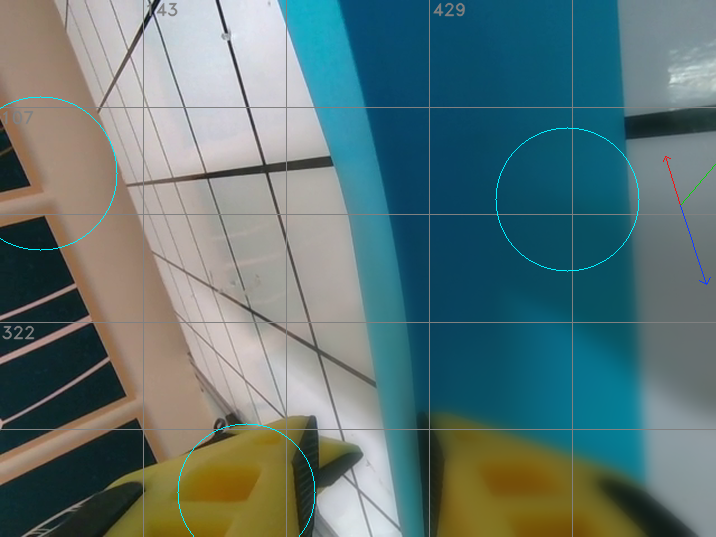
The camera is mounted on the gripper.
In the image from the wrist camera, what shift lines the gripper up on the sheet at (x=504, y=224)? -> 3.1 centimeters right and 3.8 centimeters up, then it's aligned.
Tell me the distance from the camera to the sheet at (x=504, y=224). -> The sheet at (x=504, y=224) sits about 9.9 centimeters away.
